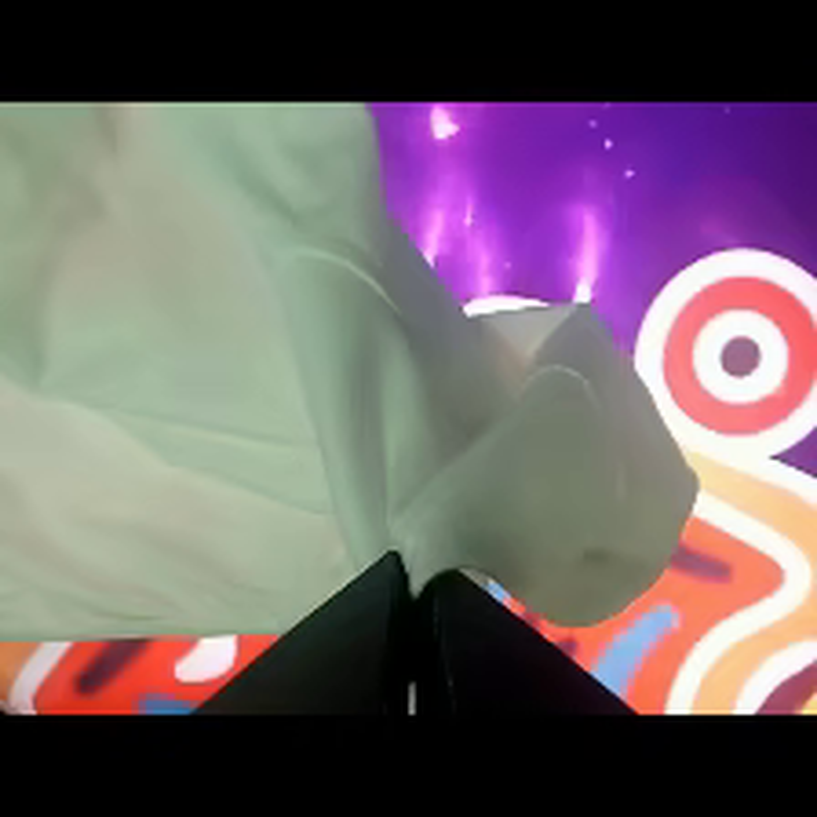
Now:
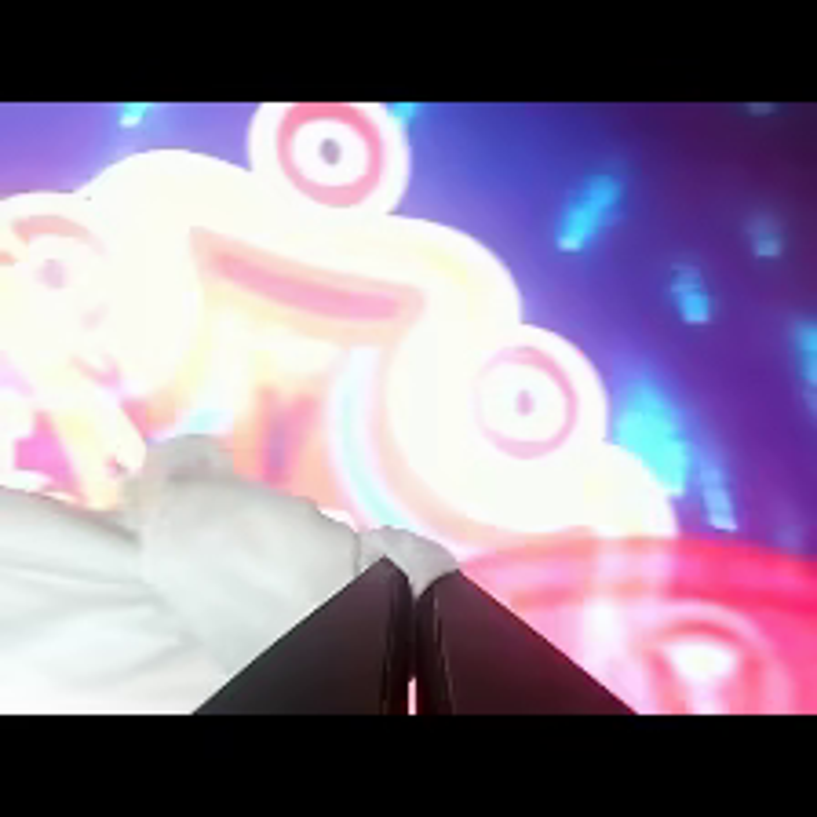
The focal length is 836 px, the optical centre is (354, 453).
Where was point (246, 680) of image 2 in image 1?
on the gripper
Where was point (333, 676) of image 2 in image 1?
on the gripper
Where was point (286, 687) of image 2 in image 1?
on the gripper
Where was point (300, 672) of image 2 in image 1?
on the gripper
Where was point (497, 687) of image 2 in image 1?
on the gripper
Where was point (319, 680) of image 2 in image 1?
on the gripper
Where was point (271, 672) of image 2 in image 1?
on the gripper
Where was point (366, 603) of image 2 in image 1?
on the gripper
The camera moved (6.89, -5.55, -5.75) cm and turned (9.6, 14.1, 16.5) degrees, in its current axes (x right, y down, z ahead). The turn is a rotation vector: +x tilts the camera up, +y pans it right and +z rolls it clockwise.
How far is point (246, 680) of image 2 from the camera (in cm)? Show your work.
In image 1: it moves with the camera, so can't triangulate
Estimated depth ≈ 10.6 cm
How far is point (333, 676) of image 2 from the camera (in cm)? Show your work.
In image 1: it moves with the camera, so can't triangulate
Estimated depth ≈ 10.7 cm
